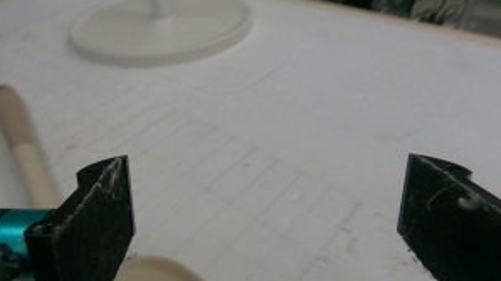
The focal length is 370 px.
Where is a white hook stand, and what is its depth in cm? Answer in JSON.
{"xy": [162, 29], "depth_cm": 39.3}
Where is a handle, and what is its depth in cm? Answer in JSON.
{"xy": [7, 103], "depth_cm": 29.4}
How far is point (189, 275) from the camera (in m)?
0.179
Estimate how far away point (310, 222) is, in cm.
20.2
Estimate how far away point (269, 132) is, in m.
0.265
